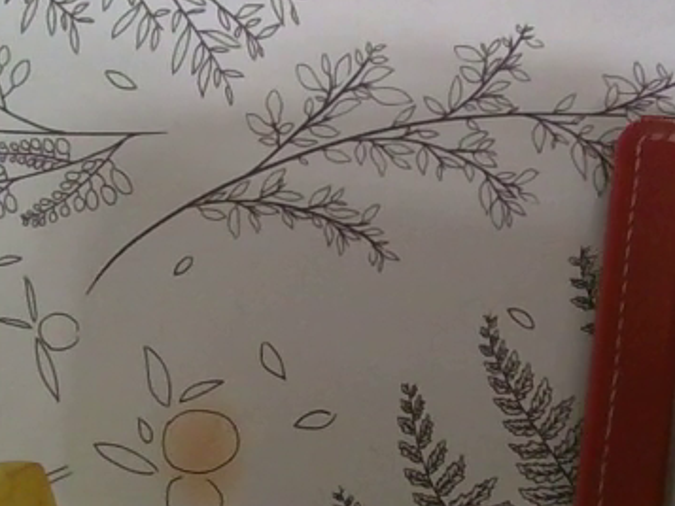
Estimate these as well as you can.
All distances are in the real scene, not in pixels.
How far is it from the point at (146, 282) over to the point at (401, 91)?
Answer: 0.05 m
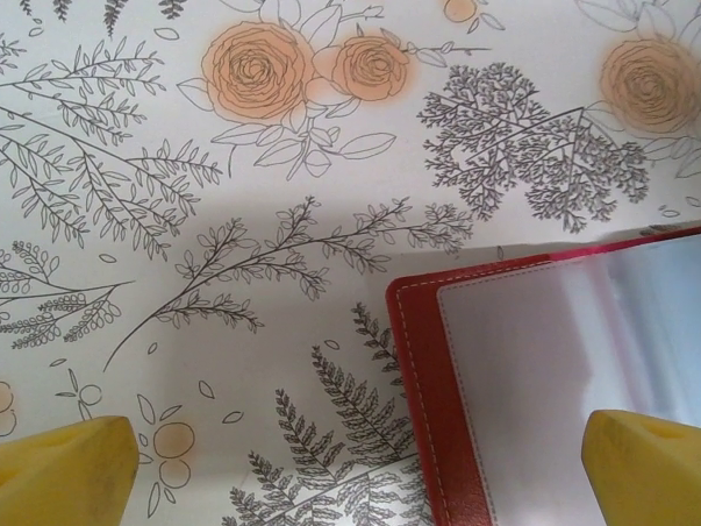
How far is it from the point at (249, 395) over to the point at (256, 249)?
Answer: 0.05 m
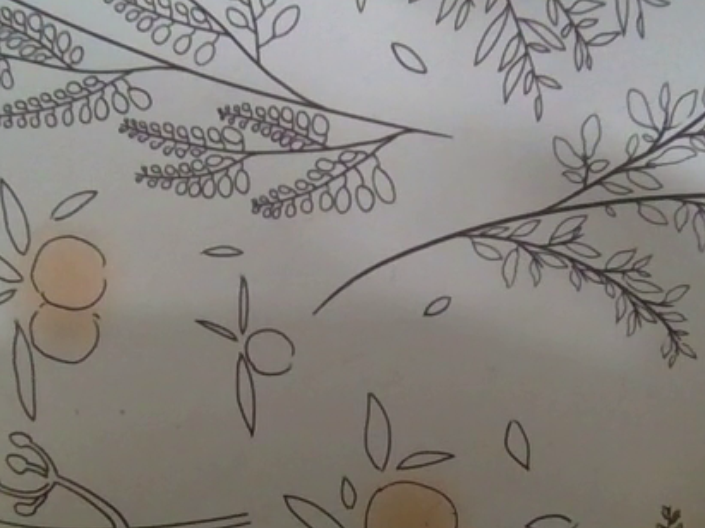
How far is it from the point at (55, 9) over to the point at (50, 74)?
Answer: 0.01 m
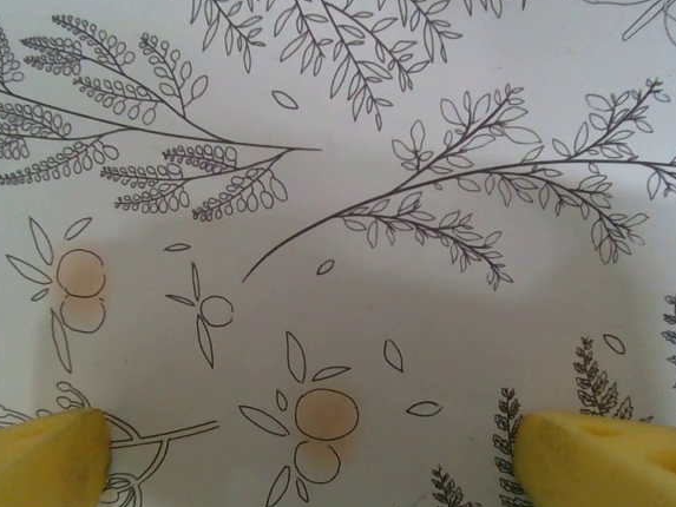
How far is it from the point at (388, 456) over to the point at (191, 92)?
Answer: 0.08 m
